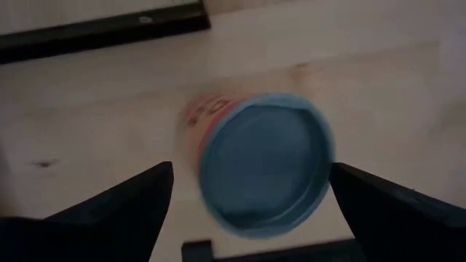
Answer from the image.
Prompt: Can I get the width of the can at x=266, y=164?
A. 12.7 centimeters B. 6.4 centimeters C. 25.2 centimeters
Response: B.

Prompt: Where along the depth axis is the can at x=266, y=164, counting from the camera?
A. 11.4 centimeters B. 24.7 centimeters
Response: A.

